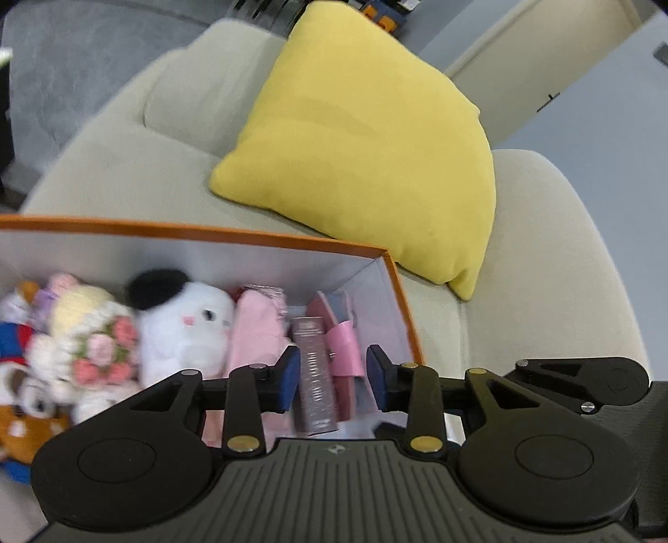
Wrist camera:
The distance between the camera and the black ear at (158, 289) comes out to 18.9 cm.
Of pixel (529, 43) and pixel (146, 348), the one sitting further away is pixel (529, 43).
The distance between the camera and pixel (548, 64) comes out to 111.6 cm.
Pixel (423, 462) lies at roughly 5.4 cm from the camera.
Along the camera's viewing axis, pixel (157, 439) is 5.3 cm out.
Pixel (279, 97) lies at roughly 26.2 cm from the camera.
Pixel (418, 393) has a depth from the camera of 8.2 cm.
